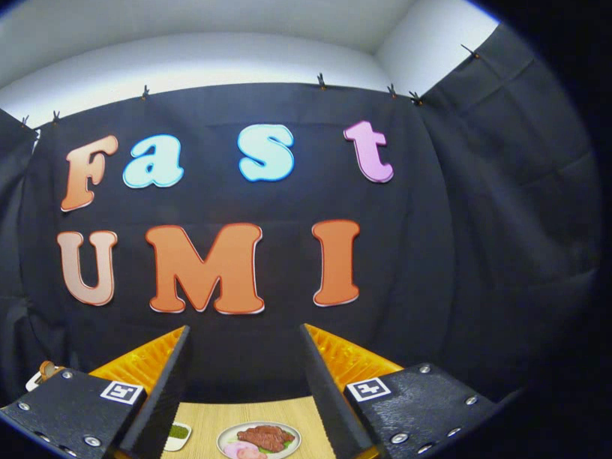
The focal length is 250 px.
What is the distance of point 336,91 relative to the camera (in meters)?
0.886

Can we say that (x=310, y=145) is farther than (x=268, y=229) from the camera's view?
Yes

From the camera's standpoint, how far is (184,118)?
0.729 meters

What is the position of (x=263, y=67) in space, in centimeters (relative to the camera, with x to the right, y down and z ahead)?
(-16.7, -104.7, 108.4)

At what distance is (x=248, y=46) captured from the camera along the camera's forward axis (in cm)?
108.8

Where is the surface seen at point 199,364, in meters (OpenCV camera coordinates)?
(-0.310, 0.510, 0.626)

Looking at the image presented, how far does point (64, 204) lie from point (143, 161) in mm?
394

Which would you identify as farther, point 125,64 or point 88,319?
point 125,64

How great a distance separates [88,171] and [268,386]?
112.3 cm

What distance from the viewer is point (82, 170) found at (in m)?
0.617

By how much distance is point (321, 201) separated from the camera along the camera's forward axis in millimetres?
777

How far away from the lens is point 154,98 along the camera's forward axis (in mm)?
726

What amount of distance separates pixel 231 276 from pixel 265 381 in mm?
440

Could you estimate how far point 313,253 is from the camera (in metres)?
0.750

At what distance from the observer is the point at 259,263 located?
709 millimetres

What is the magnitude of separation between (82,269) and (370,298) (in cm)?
100.7

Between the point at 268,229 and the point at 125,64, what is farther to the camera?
the point at 125,64

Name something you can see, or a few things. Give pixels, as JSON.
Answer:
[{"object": "small white dish", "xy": [177, 435]}, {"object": "round white plate", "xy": [259, 442]}, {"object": "small square marker", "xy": [122, 392]}]
